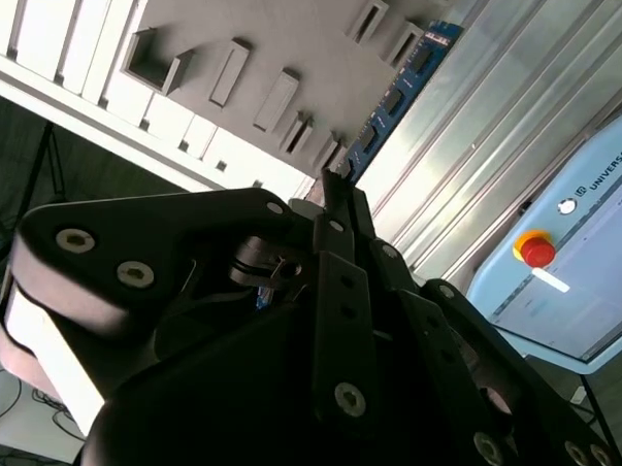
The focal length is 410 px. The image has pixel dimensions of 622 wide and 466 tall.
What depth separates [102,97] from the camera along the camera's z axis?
0.37 metres

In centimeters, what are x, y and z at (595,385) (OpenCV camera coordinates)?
(132.1, 70.7, 188.2)

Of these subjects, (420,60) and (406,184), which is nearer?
(420,60)

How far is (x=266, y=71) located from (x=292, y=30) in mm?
39

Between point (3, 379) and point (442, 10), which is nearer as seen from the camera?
point (442, 10)

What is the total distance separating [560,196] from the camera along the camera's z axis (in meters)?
0.38

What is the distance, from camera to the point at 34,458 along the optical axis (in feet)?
6.15

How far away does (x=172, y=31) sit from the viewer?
334mm

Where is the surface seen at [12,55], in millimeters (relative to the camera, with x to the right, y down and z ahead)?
(-259, -154, 349)

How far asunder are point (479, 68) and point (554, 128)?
0.10m

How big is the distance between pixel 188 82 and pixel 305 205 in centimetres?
27.0

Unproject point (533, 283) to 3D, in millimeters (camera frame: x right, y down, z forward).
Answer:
(238, 54, 435)

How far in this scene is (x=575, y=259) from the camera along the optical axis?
0.42 m

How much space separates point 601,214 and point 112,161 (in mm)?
1260

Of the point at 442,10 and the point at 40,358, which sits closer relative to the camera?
the point at 40,358

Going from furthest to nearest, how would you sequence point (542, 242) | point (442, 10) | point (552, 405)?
1. point (542, 242)
2. point (442, 10)
3. point (552, 405)

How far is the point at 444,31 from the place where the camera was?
15.1 cm

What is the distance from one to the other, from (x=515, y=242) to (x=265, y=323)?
0.39 meters

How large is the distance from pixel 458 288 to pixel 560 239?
119 millimetres

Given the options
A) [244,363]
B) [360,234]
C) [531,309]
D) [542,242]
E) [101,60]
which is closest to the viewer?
[244,363]

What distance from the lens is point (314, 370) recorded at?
0.224 ft

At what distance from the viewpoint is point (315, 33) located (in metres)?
0.33

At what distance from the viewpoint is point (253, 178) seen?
40.9cm
